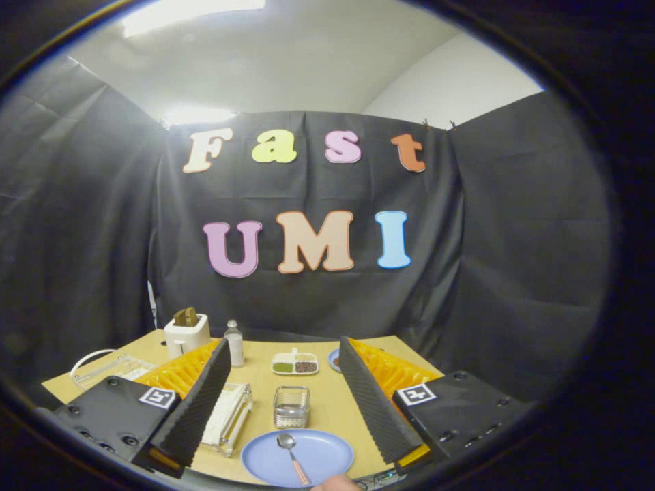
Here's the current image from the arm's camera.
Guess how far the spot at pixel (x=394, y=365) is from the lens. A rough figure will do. 4 inches.
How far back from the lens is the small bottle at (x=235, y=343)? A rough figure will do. 22 inches.
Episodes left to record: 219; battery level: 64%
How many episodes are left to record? There are 219 episodes left to record.
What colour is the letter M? Peach with an orange-brown edge
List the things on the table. Toaster, bottle, divided dish, clear container, plates, spoon, rack
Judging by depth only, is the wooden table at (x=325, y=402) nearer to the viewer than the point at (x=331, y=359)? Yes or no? Yes.
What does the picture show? A gripper's two jaws reach over a wooden table set with a plate, a spoon, a toaster and other kitchen items, in front of black curtains with colorful letters.
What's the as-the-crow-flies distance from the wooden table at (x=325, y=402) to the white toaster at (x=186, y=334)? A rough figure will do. 18 inches.
